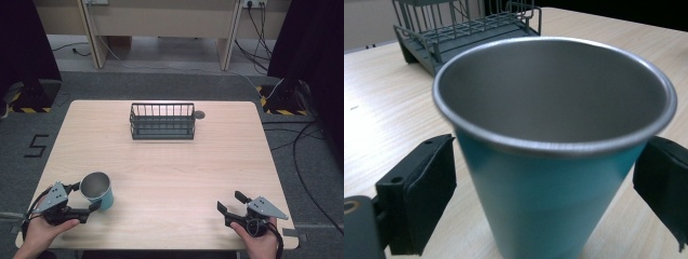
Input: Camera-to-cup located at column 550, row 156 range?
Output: approx. 50 mm
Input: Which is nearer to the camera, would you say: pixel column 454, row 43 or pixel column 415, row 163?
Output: pixel column 415, row 163
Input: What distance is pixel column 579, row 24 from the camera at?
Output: approx. 560 mm
